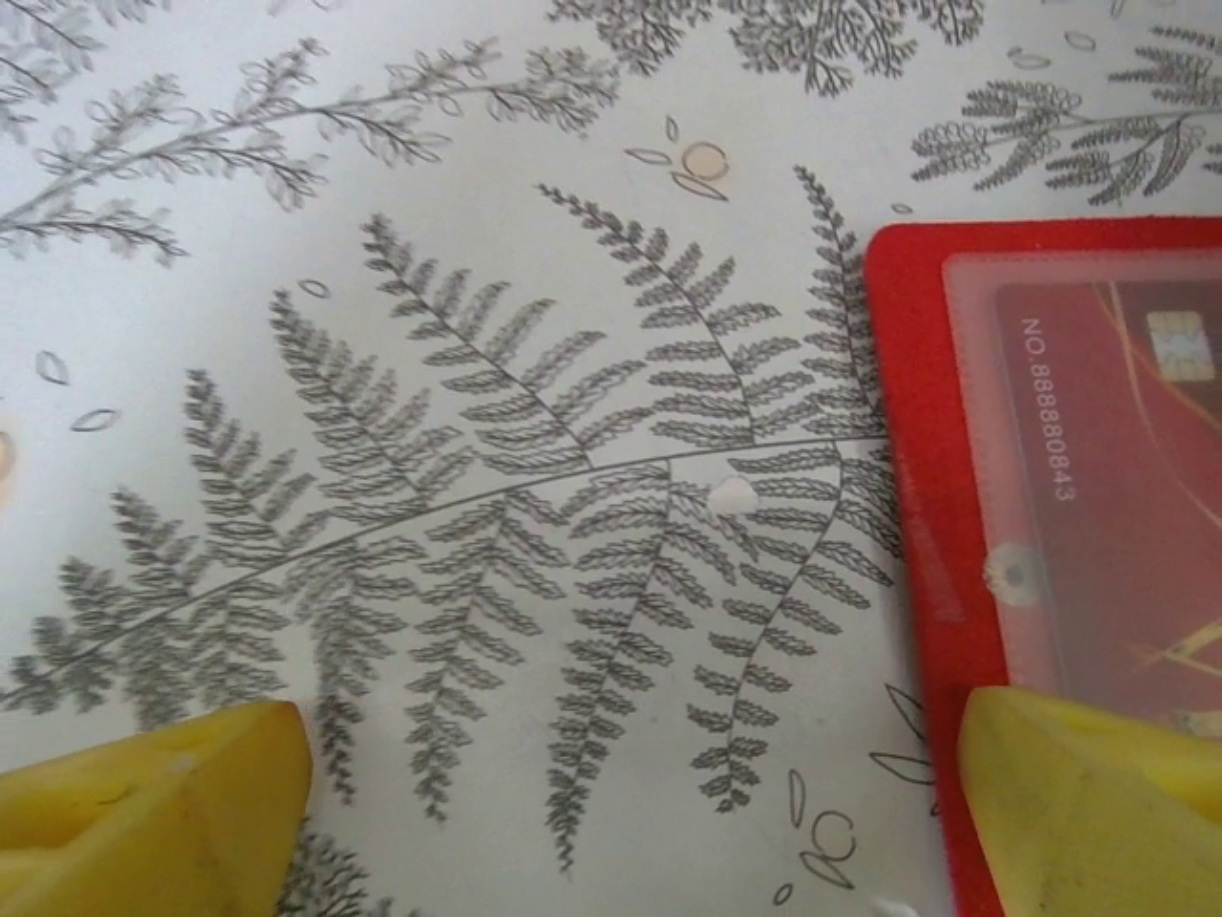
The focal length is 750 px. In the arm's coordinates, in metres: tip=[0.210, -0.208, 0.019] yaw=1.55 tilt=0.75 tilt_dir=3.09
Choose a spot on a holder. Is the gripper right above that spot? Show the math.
Holder: pixel (917, 383)
Going straight down, the gripper lands at: (630, 728)
Error right in the image ~ 0.043 m
Error up in the image ~ 0.048 m
Image right, in the arm's axes = (cos(yaw), sin(yaw)) = (cos(1.55), sin(1.55)) = (0.021, 1.000)
Image up, in the arm's axes = (-sin(yaw), cos(yaw)) = (-1.000, 0.021)
Move = error right * image right + error up * image up = 0.043 * (0.021, 1.000) + 0.048 * (-1.000, 0.021) = (-0.047, 0.044) m
Target = tip + move = (0.210, -0.208) + (-0.047, 0.044) = (0.163, -0.164) m
Length of the move = sqrt((-0.047)**2 + 0.044**2) = 0.064 m
Lined up (within 0.02 m)? 0.064 >= 0.02, so no
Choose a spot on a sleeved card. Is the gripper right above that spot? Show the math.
Sleeved card: pixel (1127, 497)
Going straight down, the gripper lands at: (630, 728)
Error right in the image ~ 0.071 m
Error up in the image ~ 0.029 m
Image right, in the arm's axes = (cos(yaw), sin(yaw)) = (cos(1.55), sin(1.55)) = (0.021, 1.000)
Image up, in the arm's axes = (-sin(yaw), cos(yaw)) = (-1.000, 0.021)
Move = error right * image right + error up * image up = 0.071 * (0.021, 1.000) + 0.029 * (-1.000, 0.021) = (-0.028, 0.072) m
Target = tip + move = (0.210, -0.208) + (-0.028, 0.072) = (0.182, -0.136) m
Length of the move = sqrt((-0.028)**2 + 0.072**2) = 0.077 m
Lined up (within 0.02 m)? 0.077 >= 0.02, so no
